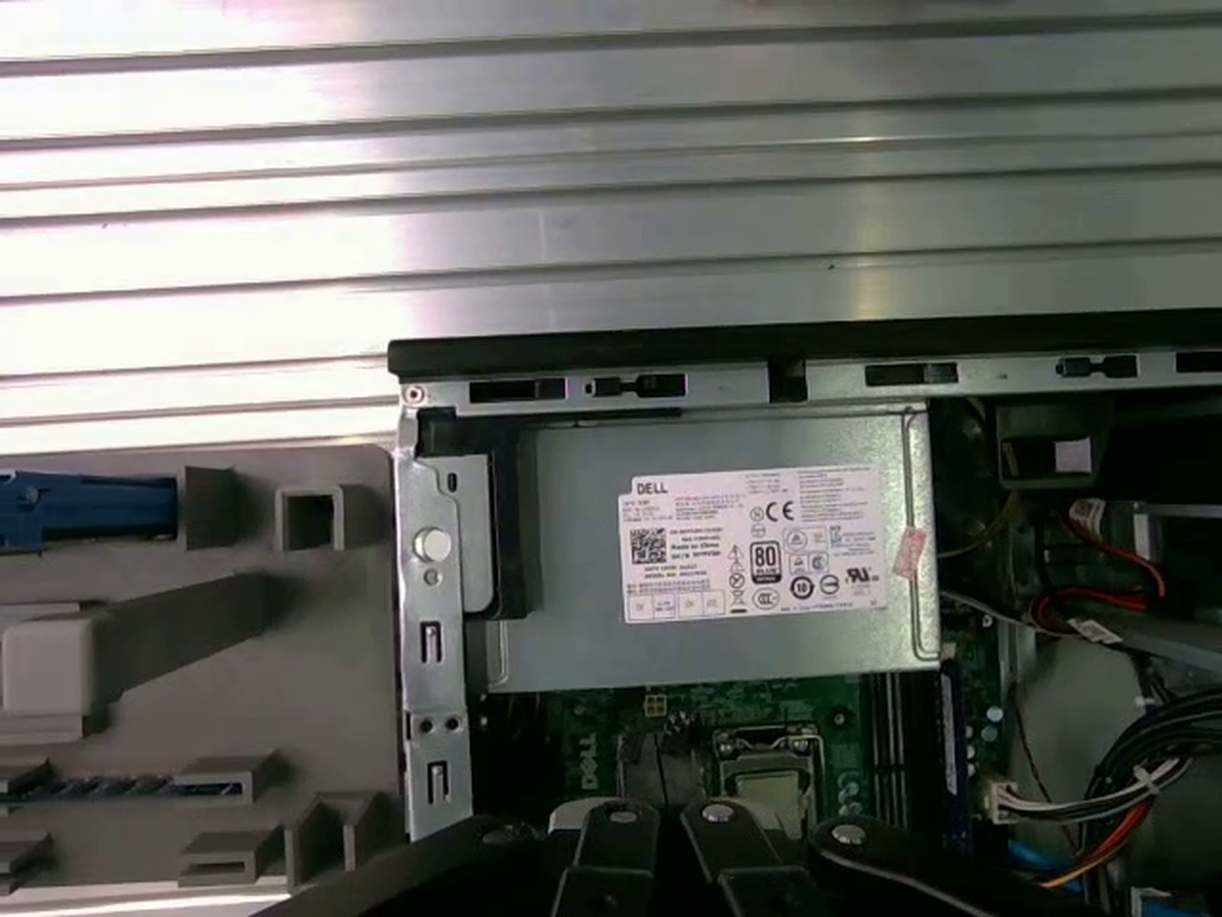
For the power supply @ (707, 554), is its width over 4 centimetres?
Yes

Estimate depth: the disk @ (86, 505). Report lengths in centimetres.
27.6 centimetres

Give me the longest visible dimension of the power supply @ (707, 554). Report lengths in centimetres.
11.0 centimetres

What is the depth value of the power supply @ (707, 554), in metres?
0.221 metres

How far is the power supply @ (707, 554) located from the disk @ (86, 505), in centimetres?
22.8 centimetres

